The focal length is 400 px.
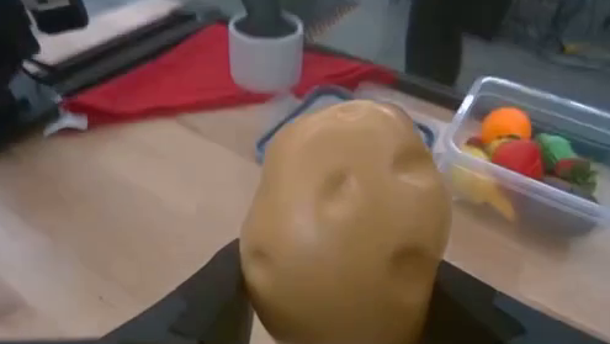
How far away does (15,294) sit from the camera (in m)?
0.313

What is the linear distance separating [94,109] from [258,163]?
0.208 metres

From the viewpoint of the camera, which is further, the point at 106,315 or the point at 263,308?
the point at 106,315

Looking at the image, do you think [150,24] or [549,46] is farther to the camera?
[549,46]

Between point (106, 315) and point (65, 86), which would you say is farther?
point (65, 86)

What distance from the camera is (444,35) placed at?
2.694m

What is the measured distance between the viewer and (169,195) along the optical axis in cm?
40.2

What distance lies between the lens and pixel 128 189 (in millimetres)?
405

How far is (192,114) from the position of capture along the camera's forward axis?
503 mm

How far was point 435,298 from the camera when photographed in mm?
82

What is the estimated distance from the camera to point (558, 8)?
280.7cm

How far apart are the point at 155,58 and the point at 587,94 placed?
96.47 inches

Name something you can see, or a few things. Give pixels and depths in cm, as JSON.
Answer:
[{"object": "tupperware", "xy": [552, 157], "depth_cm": 43.2}, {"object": "plant", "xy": [268, 49], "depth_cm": 50.5}, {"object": "toy potato", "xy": [346, 237], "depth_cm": 7.6}, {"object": "red cloth", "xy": [184, 79], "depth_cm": 54.9}]

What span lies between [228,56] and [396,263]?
1.872 ft

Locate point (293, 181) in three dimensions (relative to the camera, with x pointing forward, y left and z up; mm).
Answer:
(81, 2, -2)

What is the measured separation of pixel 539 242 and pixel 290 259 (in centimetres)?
38.9

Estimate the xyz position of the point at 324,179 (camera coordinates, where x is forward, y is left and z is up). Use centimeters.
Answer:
(7.9, -0.4, -0.2)

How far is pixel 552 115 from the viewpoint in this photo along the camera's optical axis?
1.518 feet
